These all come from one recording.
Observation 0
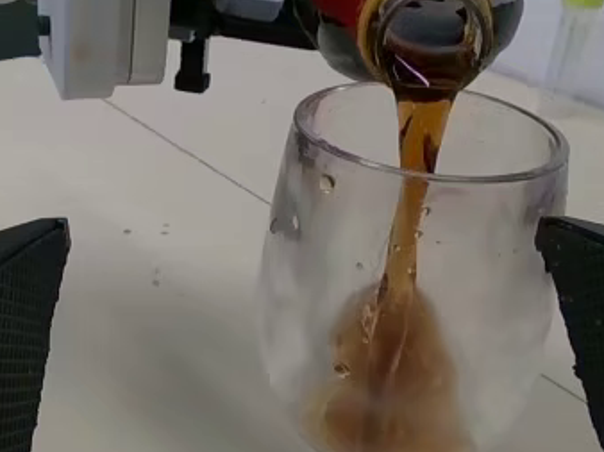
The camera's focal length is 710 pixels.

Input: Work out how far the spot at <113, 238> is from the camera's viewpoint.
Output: 41.7 cm
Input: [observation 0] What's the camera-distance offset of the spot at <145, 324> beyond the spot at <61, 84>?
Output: 17.7 cm
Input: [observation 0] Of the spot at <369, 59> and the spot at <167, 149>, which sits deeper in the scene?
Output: the spot at <167, 149>
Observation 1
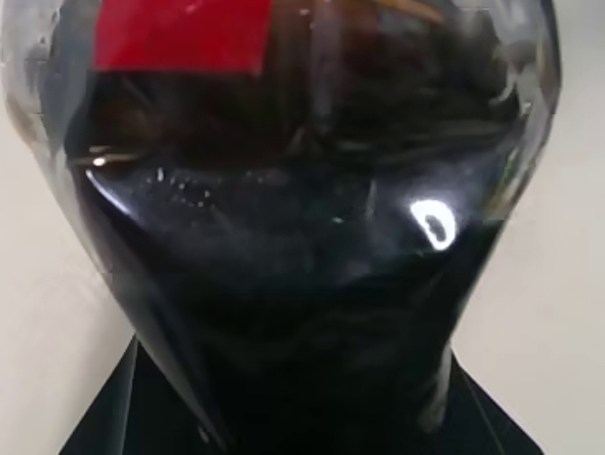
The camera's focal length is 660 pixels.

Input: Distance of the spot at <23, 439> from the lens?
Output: 14.0 cm
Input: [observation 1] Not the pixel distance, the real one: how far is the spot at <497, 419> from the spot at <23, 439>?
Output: 11.0 cm
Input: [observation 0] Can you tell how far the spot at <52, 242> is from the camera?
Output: 9.1 cm
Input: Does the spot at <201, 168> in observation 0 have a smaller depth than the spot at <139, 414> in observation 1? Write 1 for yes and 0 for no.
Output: 0
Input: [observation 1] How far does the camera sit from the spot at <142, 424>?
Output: 6.6 cm
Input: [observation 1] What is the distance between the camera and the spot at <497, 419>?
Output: 7.5 cm
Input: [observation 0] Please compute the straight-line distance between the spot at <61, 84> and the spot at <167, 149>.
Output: 35.2 cm
